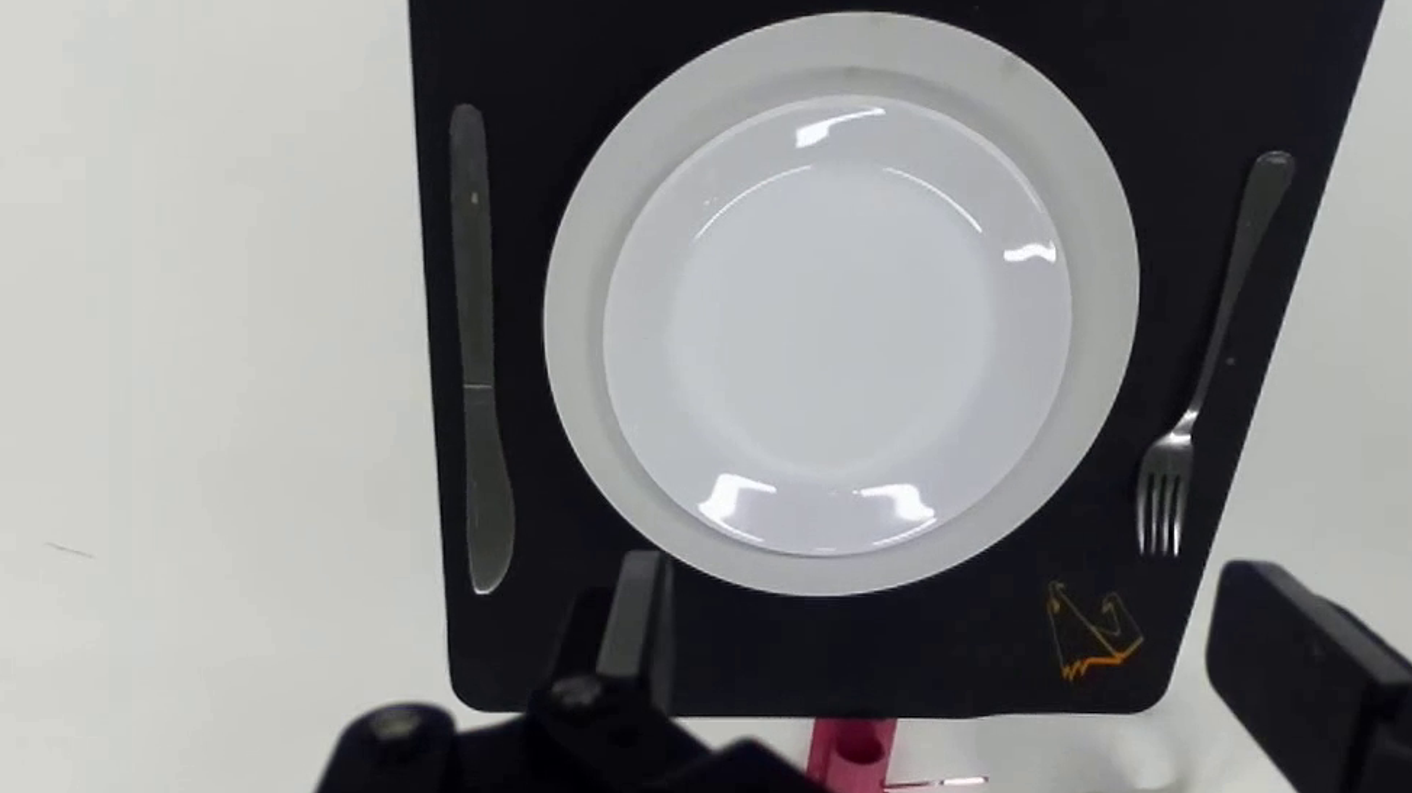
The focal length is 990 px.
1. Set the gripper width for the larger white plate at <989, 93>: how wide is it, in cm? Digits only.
23.7
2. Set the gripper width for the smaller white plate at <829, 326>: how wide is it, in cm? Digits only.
19.0
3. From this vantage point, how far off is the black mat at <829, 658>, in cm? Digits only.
49.2
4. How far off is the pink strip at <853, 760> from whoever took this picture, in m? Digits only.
0.506
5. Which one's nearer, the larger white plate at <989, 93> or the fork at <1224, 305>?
larger white plate
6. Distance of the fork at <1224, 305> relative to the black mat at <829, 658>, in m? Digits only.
0.241
